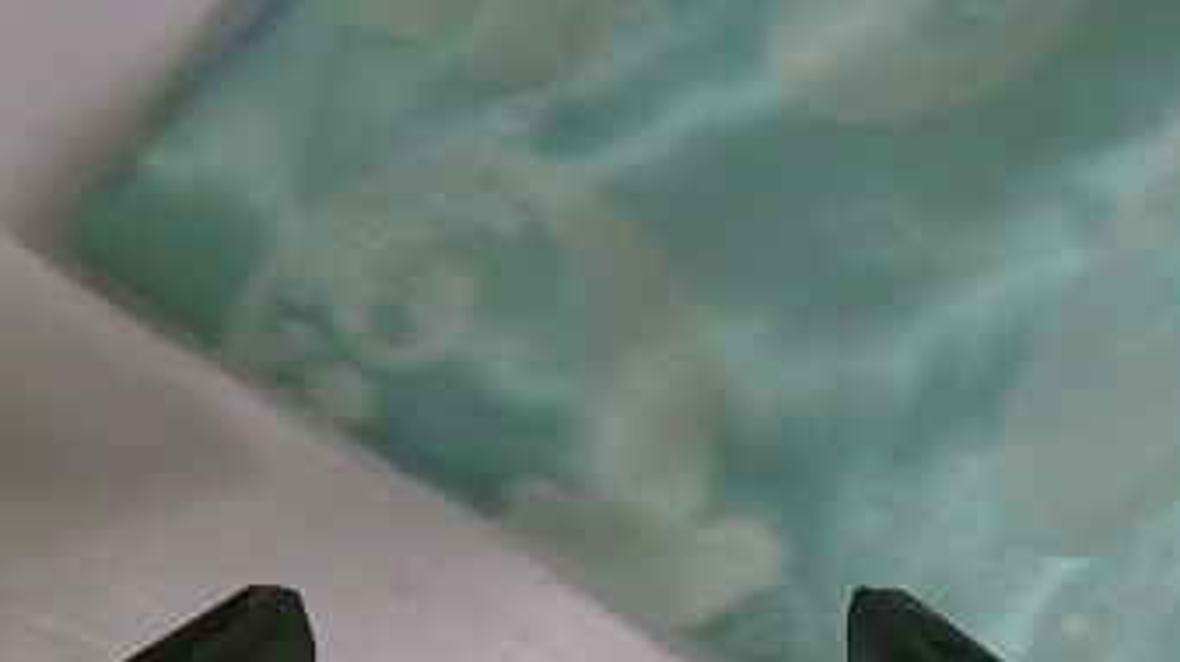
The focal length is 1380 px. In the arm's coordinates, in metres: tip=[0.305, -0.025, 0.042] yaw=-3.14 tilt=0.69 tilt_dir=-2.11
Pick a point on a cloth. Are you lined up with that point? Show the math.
Cloth: at (1038, 113)
Going straight down, the gripper lands at: (489, 529)
Error right in the picture ≈ 0.076 m
Error up in the picture ≈ 0.049 m
Picture right, in the arm's axes = (cos(yaw), sin(yaw)) = (cos(-3.14), sin(-3.14)) = (-1.000, -0.002)
Picture up, in the arm's axes = (-sin(yaw), cos(yaw)) = (0.002, -1.000)
Move = error right · picture right + error up · picture up = 0.076 · (-1.000, -0.002) + 0.049 · (0.002, -1.000) = (-0.076, -0.049) m
Target = tip + move = (0.305, -0.025) + (-0.076, -0.049) = (0.229, -0.074) m
Distance to move = √((-0.076)² + (-0.049)²) = 0.090 m
Lined up (within 0.02 m)? 0.090 ≥ 0.02, so no
